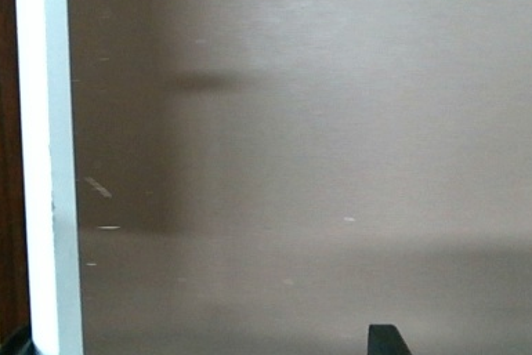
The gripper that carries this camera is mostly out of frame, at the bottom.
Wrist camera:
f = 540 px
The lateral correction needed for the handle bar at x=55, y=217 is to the left.
